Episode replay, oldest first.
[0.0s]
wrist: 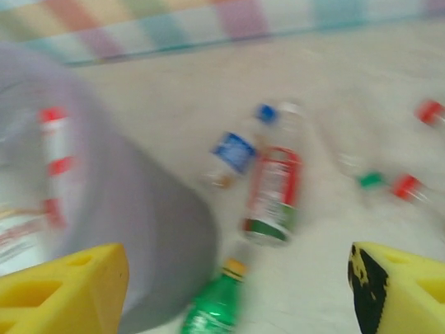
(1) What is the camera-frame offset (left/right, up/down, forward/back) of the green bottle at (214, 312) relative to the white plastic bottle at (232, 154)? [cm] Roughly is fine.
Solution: left 2 / down 18 / back 8
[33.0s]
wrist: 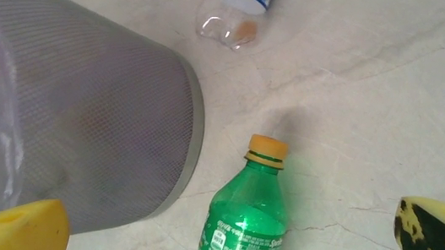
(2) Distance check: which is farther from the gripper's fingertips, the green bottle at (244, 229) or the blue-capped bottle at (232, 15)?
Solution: blue-capped bottle
